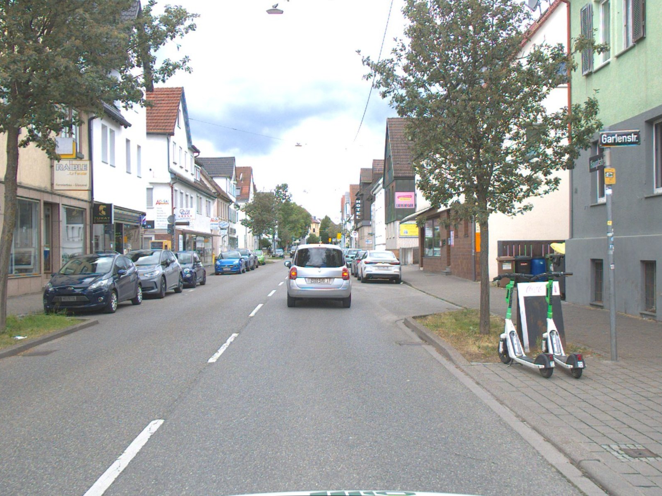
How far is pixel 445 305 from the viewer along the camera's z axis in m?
18.7

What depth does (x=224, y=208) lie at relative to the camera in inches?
2678

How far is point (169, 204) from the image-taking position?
42.8 metres

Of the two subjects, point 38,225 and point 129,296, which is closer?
point 129,296

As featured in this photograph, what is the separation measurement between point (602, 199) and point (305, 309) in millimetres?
7630

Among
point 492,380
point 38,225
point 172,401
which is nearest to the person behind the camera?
point 172,401

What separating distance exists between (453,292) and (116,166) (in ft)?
53.9

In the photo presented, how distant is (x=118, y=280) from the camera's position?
56.1 feet

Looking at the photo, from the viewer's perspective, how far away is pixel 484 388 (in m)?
7.48

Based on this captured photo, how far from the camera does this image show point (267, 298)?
2080cm

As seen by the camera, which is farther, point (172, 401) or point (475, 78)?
point (475, 78)

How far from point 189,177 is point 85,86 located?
3895 cm

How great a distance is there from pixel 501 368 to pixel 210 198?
50.1 metres

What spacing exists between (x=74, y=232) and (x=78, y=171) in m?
4.36

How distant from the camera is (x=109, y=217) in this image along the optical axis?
1083 inches

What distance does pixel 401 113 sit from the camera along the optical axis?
1258 cm

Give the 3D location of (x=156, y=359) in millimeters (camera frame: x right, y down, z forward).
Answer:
(-2469, 1500, 9429)

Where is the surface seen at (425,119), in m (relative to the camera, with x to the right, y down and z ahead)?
(1.72, -2.25, 12.25)

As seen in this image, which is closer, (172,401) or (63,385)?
(172,401)

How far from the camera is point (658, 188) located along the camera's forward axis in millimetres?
13333

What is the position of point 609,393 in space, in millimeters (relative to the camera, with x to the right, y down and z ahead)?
(2931, 1463, 7058)

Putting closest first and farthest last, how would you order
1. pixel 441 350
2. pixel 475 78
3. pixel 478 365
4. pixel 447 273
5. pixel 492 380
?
1. pixel 492 380
2. pixel 478 365
3. pixel 441 350
4. pixel 475 78
5. pixel 447 273

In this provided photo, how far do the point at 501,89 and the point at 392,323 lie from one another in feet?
17.2
